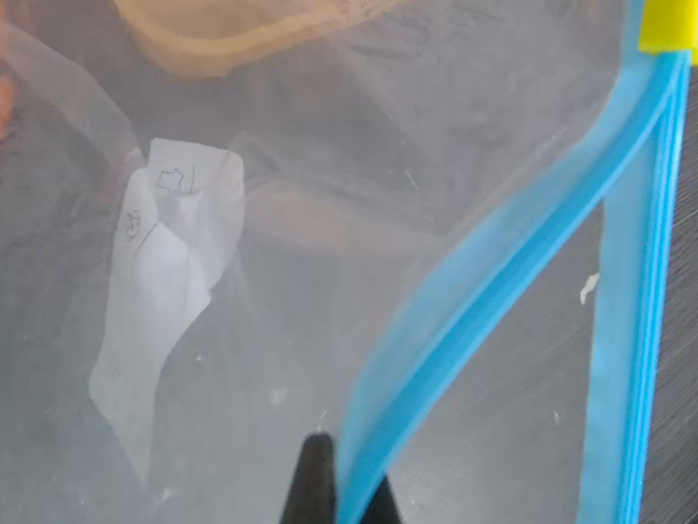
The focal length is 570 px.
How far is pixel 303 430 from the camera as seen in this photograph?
1.072 feet

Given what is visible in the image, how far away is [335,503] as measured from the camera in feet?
0.275

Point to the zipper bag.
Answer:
(171, 206)

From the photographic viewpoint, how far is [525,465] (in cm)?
38.6

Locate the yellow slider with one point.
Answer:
(674, 10)

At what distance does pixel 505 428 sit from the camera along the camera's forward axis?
1.260 ft
